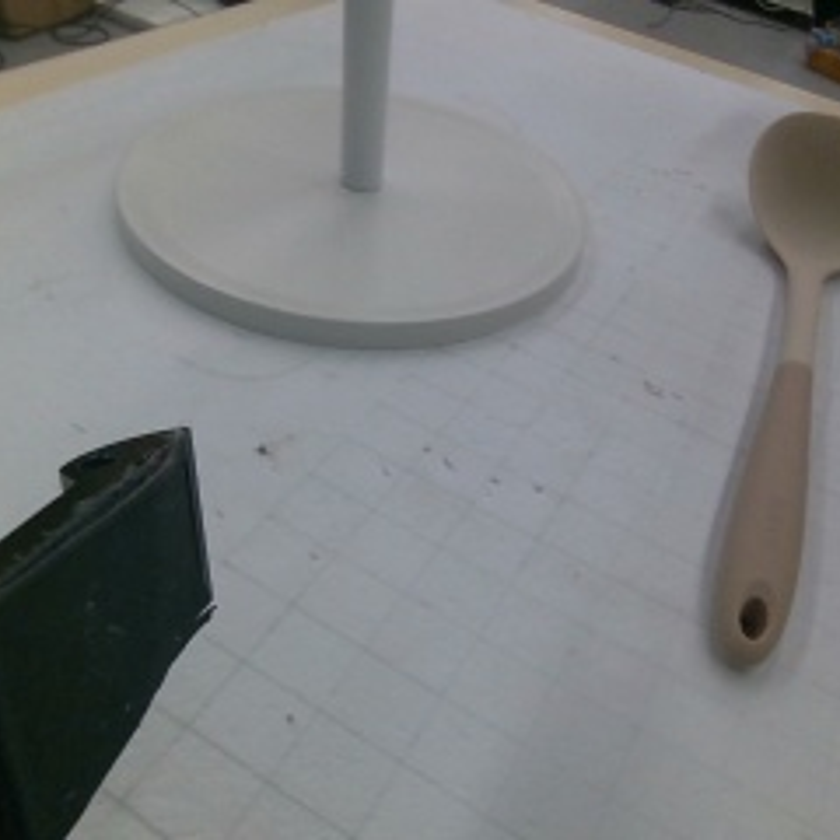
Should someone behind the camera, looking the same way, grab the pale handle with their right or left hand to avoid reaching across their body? Right
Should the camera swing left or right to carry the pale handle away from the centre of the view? Left
